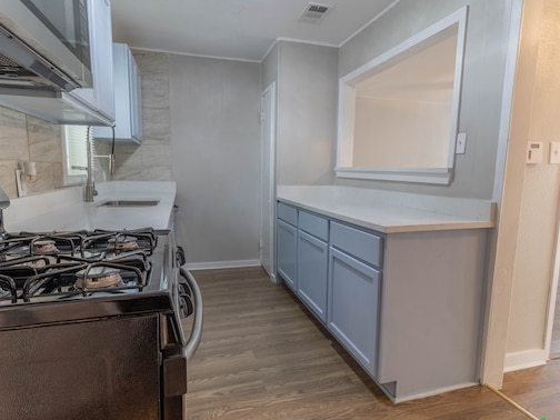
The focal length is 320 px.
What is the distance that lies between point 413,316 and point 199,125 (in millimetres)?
2858

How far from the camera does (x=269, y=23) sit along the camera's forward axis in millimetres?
2661

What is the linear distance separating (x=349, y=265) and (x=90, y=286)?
4.68 ft

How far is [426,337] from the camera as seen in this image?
5.36 ft

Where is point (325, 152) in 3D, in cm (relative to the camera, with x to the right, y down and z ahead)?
(44, -56, 318)

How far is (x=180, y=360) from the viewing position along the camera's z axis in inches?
24.7

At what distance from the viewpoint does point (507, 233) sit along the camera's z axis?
1.62 m

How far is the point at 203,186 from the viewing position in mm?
3606

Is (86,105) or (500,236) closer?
(86,105)

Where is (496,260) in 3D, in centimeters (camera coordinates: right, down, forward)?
(108, 25, 163)

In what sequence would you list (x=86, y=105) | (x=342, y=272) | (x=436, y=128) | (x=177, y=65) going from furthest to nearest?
(x=436, y=128) > (x=177, y=65) > (x=342, y=272) > (x=86, y=105)

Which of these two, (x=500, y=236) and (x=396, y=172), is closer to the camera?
(x=500, y=236)

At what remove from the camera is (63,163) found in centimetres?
194

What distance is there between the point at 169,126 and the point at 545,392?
3.59 meters

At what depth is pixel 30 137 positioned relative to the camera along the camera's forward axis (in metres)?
1.54

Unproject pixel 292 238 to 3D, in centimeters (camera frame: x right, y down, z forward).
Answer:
(11, 24, 275)

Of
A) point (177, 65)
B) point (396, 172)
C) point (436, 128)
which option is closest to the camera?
point (396, 172)

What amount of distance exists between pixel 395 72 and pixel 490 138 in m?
2.30

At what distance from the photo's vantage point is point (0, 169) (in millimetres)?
1285

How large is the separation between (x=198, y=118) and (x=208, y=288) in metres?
1.81

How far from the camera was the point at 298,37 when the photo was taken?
9.56ft

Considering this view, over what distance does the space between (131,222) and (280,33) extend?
7.36 ft
